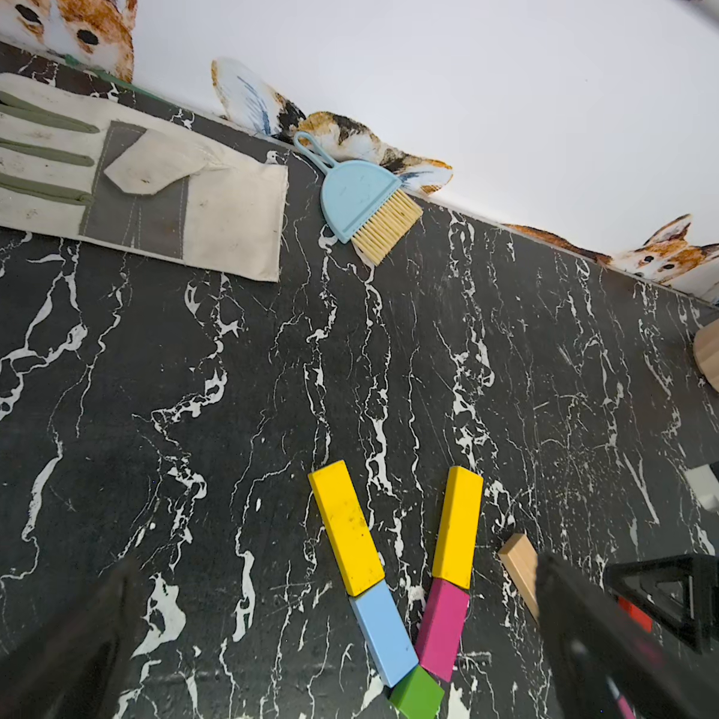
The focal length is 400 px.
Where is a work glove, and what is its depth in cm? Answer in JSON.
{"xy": [84, 170], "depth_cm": 33.3}
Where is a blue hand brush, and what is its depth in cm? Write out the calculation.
Pixel: (373, 212)
Opposite edges: (292, 142), (401, 237)
Size in the image = sqrt((401 - 292)**2 + (237 - 142)**2) = 145 px
True size ~ 15.3 cm
Distance = focal length * true size / size in the image = 400 * 15.3 / 145 = 42.2 cm
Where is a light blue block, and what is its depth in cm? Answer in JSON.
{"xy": [392, 652], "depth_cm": 29.2}
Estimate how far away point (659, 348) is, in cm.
57.3
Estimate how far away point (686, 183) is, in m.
0.494
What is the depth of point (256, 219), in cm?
38.2
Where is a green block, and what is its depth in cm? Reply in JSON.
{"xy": [416, 695], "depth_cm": 28.8}
